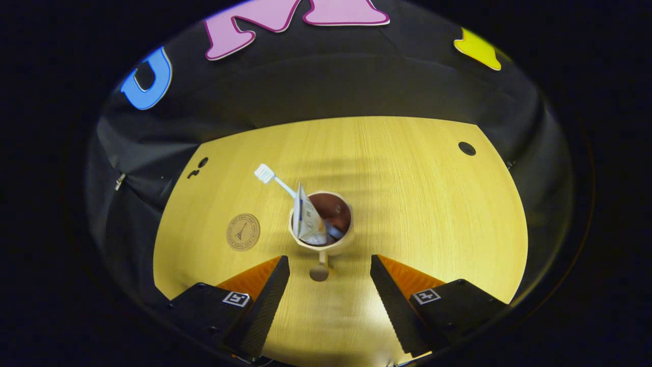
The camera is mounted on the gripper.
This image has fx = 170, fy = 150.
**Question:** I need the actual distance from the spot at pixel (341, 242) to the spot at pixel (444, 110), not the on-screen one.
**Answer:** ~48.2 centimeters

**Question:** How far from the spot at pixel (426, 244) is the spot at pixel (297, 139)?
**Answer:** ~41.7 centimeters

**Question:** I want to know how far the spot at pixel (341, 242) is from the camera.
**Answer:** ~16.8 centimeters

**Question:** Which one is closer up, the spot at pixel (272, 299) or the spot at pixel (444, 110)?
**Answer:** the spot at pixel (272, 299)

